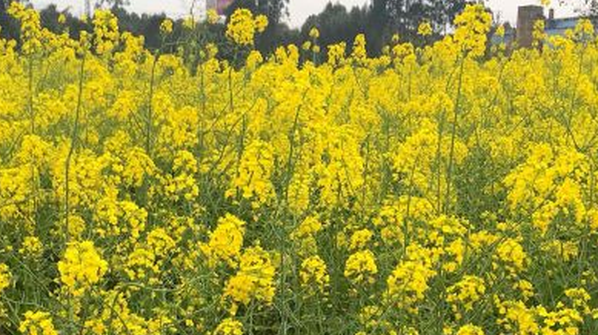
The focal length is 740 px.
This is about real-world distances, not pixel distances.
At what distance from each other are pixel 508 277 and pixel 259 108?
7.02ft

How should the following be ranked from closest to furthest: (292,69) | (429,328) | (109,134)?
(429,328), (109,134), (292,69)

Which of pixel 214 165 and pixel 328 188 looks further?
pixel 214 165

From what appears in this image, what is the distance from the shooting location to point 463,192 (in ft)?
15.7

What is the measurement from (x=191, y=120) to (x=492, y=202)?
2.04 meters

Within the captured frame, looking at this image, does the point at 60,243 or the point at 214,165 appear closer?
the point at 60,243

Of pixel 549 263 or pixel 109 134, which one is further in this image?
pixel 109 134

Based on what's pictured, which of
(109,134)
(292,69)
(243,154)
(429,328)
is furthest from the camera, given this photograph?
(292,69)

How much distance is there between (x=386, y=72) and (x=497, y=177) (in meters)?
5.34

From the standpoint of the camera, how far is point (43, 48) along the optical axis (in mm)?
8584

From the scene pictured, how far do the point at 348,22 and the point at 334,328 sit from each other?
30085mm

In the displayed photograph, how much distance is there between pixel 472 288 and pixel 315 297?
0.68 meters

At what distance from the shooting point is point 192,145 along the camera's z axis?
15.9 feet

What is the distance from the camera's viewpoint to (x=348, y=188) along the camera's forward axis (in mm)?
3802

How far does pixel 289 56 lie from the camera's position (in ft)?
34.8

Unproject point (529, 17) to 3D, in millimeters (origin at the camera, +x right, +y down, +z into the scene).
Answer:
(6711, -4369, 21492)

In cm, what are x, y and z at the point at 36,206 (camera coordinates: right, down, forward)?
(-145, 22, 409)

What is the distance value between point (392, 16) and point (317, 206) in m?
37.9

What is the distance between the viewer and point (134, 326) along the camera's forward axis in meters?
2.62

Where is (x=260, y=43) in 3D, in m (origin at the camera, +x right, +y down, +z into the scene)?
(-0.79, -2.55, 15.15)

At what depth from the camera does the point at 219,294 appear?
10.7ft

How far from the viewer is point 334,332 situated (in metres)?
3.09

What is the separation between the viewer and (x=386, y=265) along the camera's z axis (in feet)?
10.9
